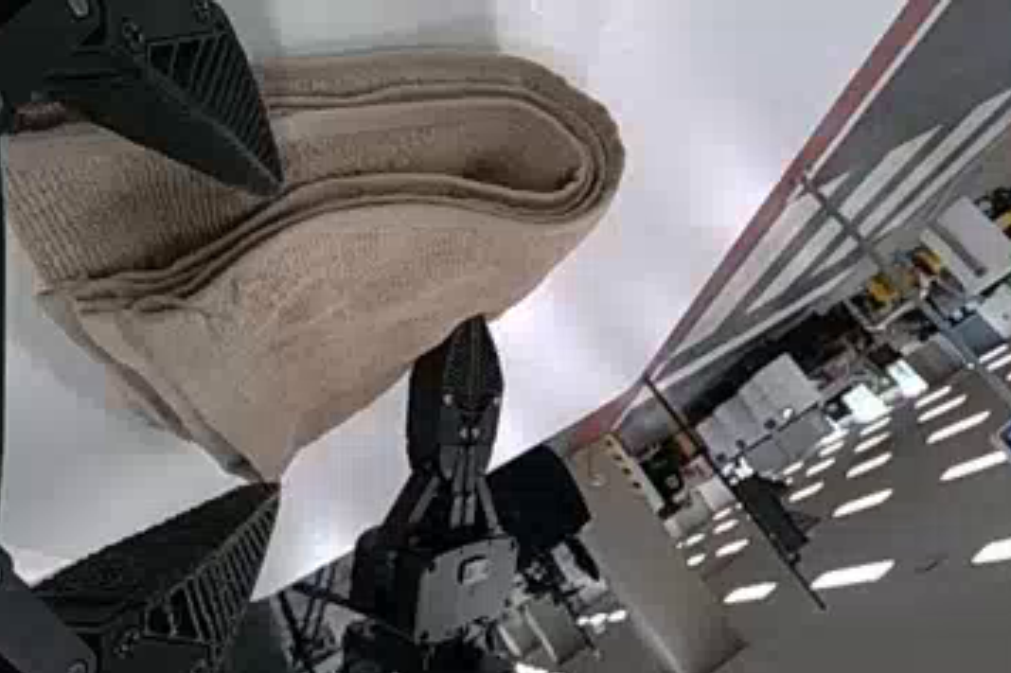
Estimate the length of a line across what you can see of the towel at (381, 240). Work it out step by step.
True size ≈ 24.1 cm
Edge pixels: (65, 329), (620, 173)
Apparent size = √((620 - 65)² + (329 - 173)²) = 577 px
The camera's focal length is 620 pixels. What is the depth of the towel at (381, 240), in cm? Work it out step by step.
Distance = focal length × true size / apparent size = 620 × 24.1 / 577 = 25.9 cm
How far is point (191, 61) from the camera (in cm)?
13.5
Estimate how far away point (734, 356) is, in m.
7.358
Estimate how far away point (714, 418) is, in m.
8.877
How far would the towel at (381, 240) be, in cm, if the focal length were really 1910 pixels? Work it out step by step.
Distance = focal length × true size / apparent size = 1910 × 24.1 / 577 = 79.8 cm
